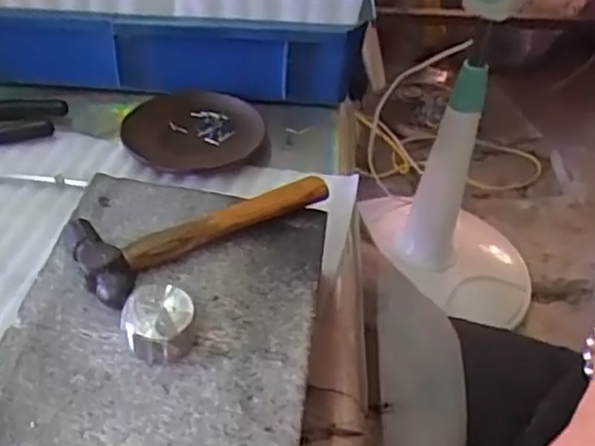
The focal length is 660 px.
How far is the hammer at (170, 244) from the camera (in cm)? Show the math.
Edge pixels: (74, 244), (327, 198)
Physical size across the view ≈ 14.8 cm
Apparent size = √((327 − 74)² + (244 − 198)²) = 257 px
Distance from the camera = focal length × physical size / apparent size = 660 × 14.8 / 257 = 38.0 cm
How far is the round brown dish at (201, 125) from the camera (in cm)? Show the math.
Edge pixels: (120, 139), (263, 120)
Physical size across the view ≈ 12.0 cm
Apparent size = √((263 − 120)² + (139 − 120)²) = 144 px
Distance from the camera = focal length × physical size / apparent size = 660 × 12.0 / 144 = 55.0 cm
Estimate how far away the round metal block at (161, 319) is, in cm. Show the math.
Edge pixels: (157, 284), (157, 363)
Physical size across the view ≈ 3.9 cm
Apparent size = 363 − 284 = 79 px
Distance from the camera = focal length × physical size / apparent size = 660 × 3.9 / 79 = 32.6 cm
